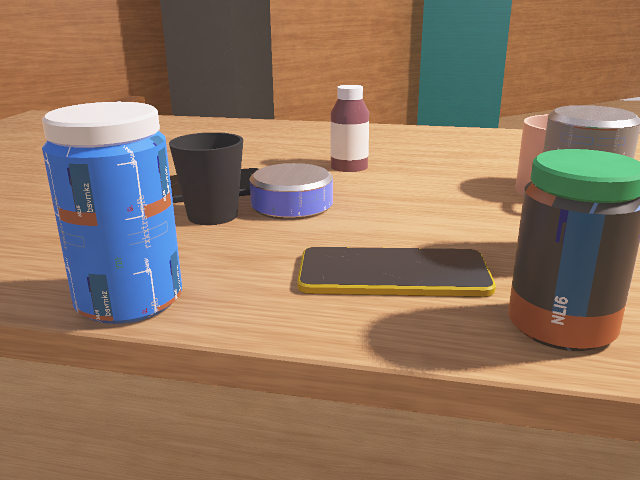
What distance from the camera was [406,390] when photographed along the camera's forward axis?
37.0 centimetres

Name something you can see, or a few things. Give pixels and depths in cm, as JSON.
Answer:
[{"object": "cup", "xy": [209, 175], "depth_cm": 55.8}, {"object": "jar", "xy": [576, 248], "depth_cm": 35.2}]

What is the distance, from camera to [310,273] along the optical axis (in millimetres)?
469

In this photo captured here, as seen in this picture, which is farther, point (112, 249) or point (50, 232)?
point (50, 232)

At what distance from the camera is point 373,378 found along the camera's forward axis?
371mm

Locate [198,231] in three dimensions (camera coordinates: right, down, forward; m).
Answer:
(-0.114, -0.008, 0.571)

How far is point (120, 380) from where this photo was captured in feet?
4.719

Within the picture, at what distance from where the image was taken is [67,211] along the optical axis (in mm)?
385

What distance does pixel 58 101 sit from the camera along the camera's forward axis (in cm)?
272.1

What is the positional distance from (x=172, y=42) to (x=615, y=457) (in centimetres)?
211.0

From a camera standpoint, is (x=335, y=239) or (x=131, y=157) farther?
(x=335, y=239)

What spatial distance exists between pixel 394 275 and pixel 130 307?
194mm

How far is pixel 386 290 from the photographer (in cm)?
45.0

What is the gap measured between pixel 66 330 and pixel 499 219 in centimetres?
40.0

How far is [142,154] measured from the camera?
0.381 m

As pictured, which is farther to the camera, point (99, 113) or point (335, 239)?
point (335, 239)

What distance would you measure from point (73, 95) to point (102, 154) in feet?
8.663

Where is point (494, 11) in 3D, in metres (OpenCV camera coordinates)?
(0.918, -1.202, 3.186)
